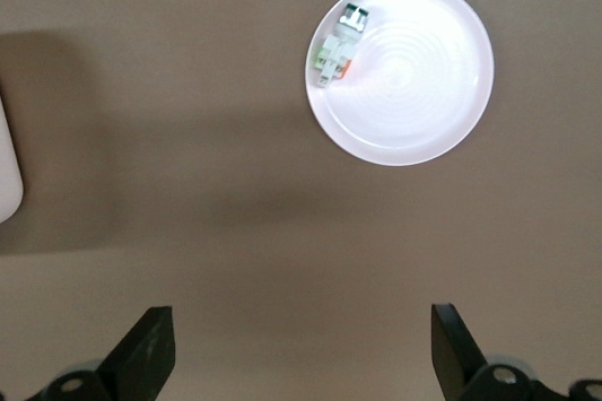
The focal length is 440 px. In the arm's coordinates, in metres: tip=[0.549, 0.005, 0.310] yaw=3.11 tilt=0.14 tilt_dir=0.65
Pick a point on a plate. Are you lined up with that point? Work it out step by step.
Plate: at (410, 98)
Spot straight below the gripper: (349, 152)
Gap right in the image ≈ 0.062 m
Gap up in the image ≈ 0.055 m
Image right, in the arm's axes = (cos(yaw), sin(yaw)) = (cos(3.11), sin(3.11)) = (-1.000, 0.032)
Image up, in the arm's axes = (-sin(yaw), cos(yaw)) = (-0.032, -1.000)
Move = gap right × image right + gap up × image up = 0.062 × (-1.000, 0.032) + 0.055 × (-0.032, -1.000) = (-0.064, -0.053) m
New position = tip + move = (0.549, 0.005) + (-0.064, -0.053) = (0.485, -0.048) m
Length of the move = √((-0.064)² + (-0.053)²) = 0.083 m
Lined up (within 0.02 m)? 0.083 ≥ 0.02, so no
